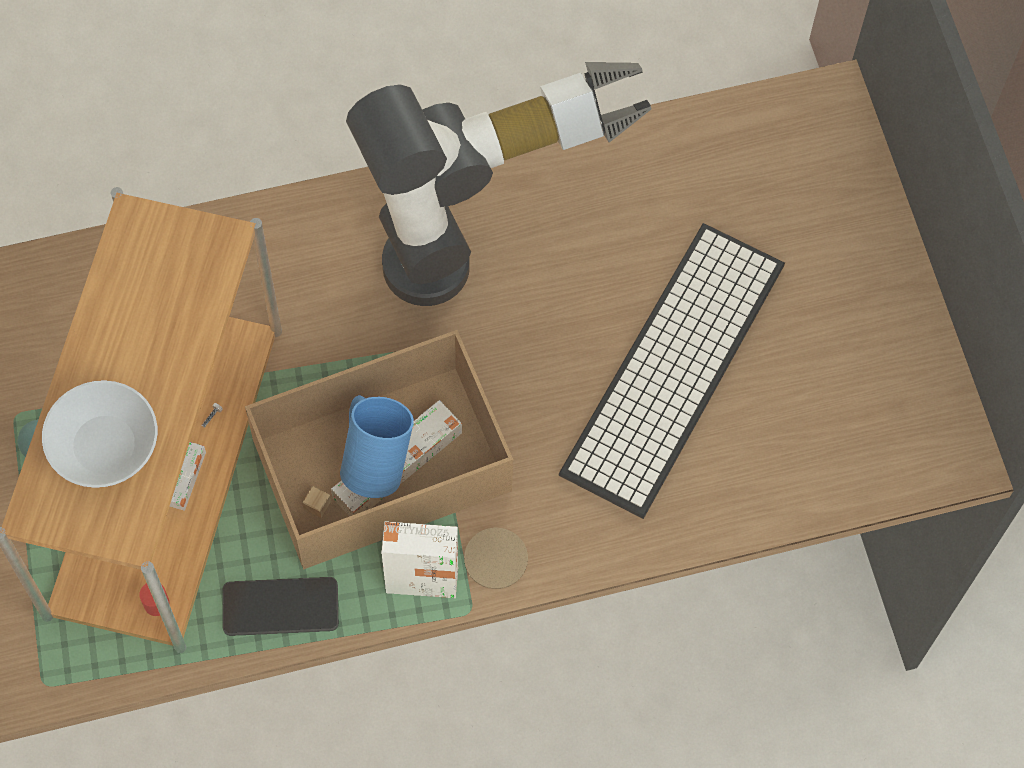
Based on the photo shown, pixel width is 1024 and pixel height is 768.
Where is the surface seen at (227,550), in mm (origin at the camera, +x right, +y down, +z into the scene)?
(-380, 222, 3055)

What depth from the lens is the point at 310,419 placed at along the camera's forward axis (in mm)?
3119

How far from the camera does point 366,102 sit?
9.284 feet

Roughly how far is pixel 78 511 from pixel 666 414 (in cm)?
83.9

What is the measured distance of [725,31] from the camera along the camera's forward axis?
172.60 inches

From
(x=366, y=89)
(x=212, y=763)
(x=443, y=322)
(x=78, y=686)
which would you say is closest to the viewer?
(x=78, y=686)

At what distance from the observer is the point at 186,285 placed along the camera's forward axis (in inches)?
111.81

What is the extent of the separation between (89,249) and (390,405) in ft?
1.768

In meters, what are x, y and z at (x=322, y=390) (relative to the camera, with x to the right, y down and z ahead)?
(-0.253, 0.009, 3.047)

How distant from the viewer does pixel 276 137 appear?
168.45 inches

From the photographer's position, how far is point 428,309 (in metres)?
3.200

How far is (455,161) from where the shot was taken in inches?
116.32

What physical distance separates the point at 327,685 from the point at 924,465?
121.9cm

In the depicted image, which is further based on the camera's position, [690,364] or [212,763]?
[212,763]

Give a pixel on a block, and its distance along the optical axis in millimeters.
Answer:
(316, 501), 3052 millimeters

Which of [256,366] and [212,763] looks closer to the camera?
[256,366]

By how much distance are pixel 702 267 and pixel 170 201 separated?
4.463ft

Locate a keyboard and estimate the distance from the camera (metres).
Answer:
[671, 371], 3.153 metres

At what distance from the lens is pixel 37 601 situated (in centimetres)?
293.3
